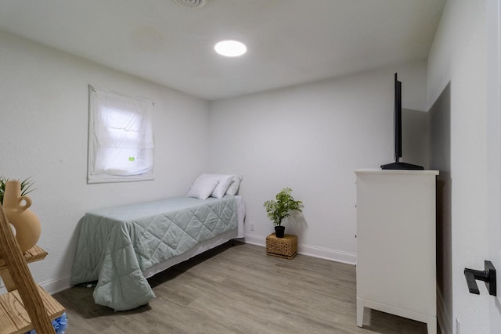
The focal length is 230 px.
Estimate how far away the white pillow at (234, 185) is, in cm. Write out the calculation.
Endpoints: (240, 175), (230, 195)
Actual size ≈ 35.0 cm
Apparent size = √((240 − 230)² + (195 − 175)²) = 22 px
Distance from the camera = focal length × actual size ÷ apparent size = 230 × 35.0 ÷ 22 = 365.9 cm
